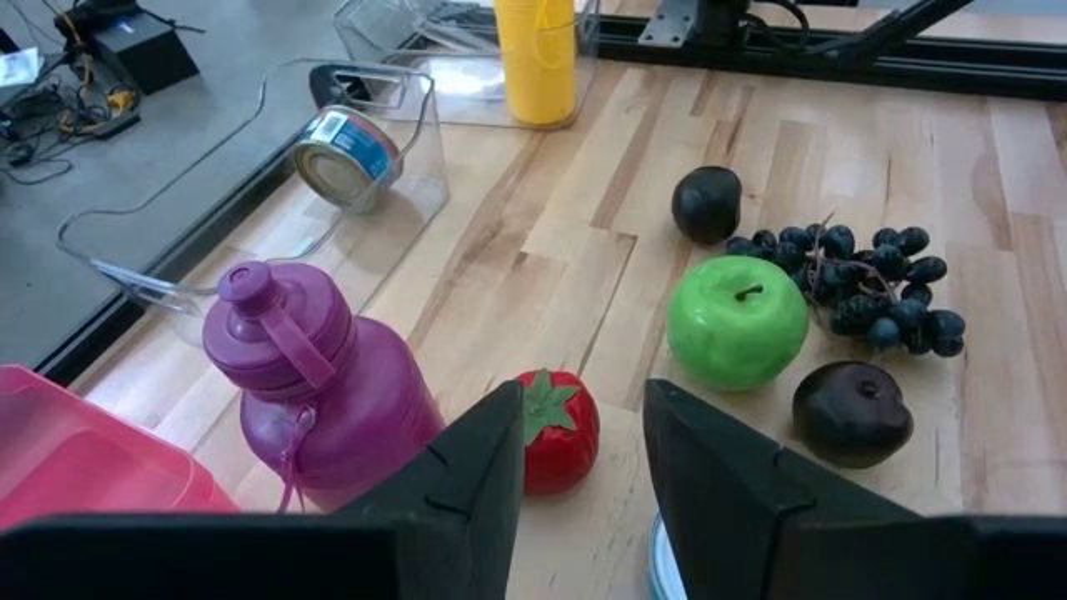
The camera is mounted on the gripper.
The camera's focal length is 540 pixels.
The estimated width of the green apple is 8.0 cm.
For the purple bottle versus the green apple, closer to the camera is the purple bottle.
Along the camera's viewing axis, the red fruit is 27.3 cm out.
The distance from the red fruit at (x=559, y=429) to the purple bottle at (x=317, y=384) is 13.3 cm.
